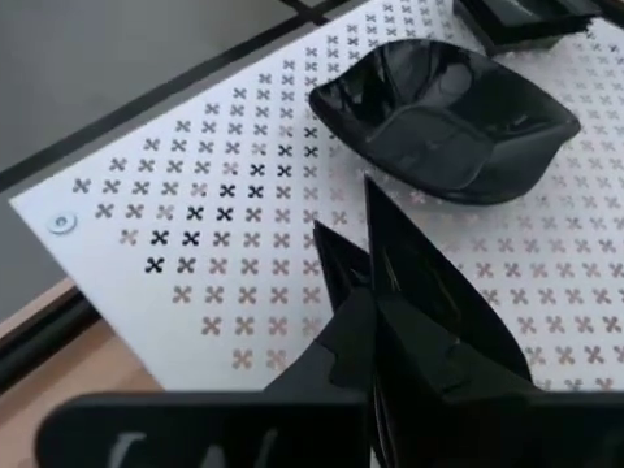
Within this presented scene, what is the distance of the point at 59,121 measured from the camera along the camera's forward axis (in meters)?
1.469

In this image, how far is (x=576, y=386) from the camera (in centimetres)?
13.7

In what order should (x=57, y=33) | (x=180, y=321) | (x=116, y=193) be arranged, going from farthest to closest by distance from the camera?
(x=57, y=33) > (x=116, y=193) > (x=180, y=321)

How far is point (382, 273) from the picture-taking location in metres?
0.118

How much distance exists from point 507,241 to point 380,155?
0.064 m

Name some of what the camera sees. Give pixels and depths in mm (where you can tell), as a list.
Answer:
- lobed plate (446, 117): 163 mm
- teardrop plate (437, 311)

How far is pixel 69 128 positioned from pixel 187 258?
155.2 centimetres

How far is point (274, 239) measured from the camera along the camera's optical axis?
0.527 feet

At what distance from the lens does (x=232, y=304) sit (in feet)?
0.480

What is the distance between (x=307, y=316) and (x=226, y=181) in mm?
66

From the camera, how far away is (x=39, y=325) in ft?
0.876

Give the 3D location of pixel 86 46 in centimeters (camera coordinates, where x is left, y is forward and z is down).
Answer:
(86.7, 167.2, -72.5)

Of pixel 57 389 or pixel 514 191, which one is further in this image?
pixel 57 389

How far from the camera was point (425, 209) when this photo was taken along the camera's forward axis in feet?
0.561

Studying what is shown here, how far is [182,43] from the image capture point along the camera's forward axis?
1.708 metres

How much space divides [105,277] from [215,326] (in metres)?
0.043

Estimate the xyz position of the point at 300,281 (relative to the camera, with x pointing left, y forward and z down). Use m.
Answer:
(0.004, 0.152, 0.017)
